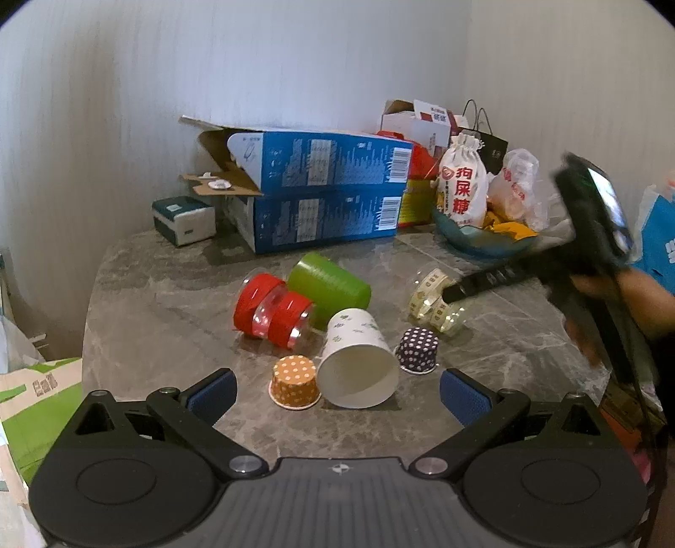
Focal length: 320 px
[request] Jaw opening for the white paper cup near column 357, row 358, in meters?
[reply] 0.063 m
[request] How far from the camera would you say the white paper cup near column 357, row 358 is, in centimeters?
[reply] 24.7 cm
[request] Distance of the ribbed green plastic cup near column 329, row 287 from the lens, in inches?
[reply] 13.4 in
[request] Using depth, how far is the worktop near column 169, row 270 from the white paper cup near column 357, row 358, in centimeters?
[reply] 36.1 cm
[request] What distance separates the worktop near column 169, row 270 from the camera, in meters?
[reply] 0.450 m
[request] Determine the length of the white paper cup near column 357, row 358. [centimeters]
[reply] 9.7 cm
